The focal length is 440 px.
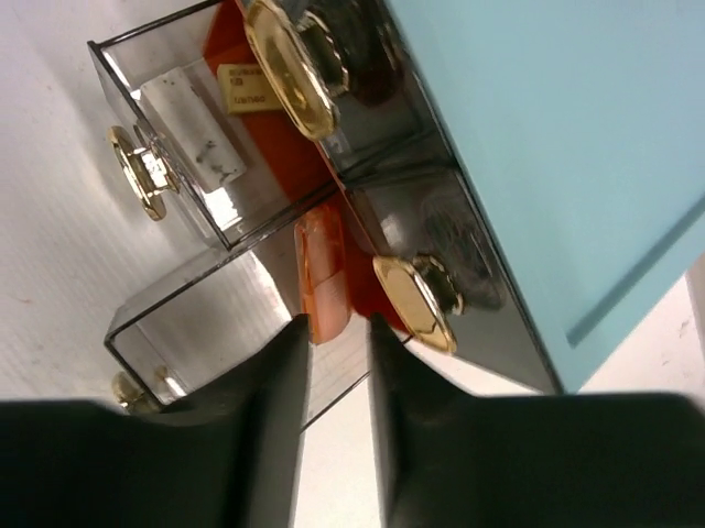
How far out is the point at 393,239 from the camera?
0.159 meters

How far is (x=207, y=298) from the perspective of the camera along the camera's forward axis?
0.735ft

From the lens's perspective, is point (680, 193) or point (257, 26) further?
point (680, 193)

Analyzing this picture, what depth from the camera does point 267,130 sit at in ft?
0.742

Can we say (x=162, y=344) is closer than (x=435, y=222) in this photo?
No

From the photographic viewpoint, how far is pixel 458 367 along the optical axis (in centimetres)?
30.3

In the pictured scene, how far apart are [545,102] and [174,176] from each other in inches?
5.30

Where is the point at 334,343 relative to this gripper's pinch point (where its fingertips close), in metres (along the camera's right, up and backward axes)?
(-0.007, -0.026, -0.109)

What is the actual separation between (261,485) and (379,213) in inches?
4.04

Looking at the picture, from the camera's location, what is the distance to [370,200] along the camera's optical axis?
156 mm

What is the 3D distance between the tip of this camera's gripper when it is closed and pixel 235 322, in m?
0.101

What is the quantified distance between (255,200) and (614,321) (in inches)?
6.81

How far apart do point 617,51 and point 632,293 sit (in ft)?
0.249

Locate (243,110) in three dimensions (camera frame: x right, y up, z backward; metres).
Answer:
(-0.053, 0.075, -0.207)

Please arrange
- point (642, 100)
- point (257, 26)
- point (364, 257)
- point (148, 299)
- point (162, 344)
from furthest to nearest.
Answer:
1. point (364, 257)
2. point (162, 344)
3. point (148, 299)
4. point (642, 100)
5. point (257, 26)

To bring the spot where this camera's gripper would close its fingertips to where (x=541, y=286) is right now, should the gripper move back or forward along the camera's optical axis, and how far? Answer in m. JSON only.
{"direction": "back", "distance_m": 0.026}

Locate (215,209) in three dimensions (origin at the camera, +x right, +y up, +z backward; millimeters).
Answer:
(-71, 29, -222)

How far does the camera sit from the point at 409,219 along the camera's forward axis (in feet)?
0.467

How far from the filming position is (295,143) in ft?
0.766

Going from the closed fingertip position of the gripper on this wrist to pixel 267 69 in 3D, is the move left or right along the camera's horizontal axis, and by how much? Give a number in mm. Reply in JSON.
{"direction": "left", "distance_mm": 20}

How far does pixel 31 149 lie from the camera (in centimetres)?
18.7

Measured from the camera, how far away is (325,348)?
256 mm

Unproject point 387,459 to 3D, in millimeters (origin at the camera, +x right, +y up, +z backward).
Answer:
(6, -33, -75)

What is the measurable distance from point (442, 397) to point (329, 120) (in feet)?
0.261

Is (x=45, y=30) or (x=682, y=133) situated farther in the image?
(x=45, y=30)

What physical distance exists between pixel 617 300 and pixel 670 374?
14.90 inches

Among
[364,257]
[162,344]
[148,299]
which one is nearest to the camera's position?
[148,299]
